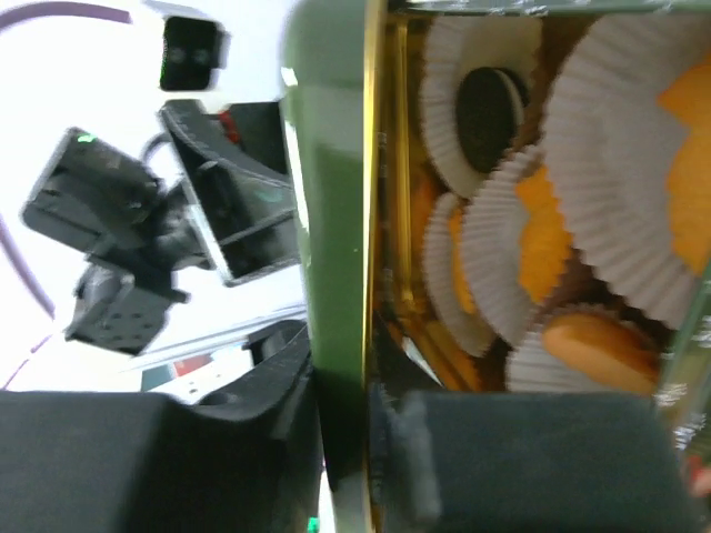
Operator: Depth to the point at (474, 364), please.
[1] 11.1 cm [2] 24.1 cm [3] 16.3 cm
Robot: 2
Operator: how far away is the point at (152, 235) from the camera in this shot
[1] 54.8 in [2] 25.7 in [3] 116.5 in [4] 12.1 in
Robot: 4
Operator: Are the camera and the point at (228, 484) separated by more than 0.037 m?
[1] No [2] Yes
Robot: 2
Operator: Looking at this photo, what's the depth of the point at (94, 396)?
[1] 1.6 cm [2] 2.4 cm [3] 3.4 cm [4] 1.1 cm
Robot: 3
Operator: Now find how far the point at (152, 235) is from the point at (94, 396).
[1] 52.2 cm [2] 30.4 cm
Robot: 2
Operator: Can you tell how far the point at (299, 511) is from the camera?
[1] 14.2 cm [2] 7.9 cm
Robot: 2
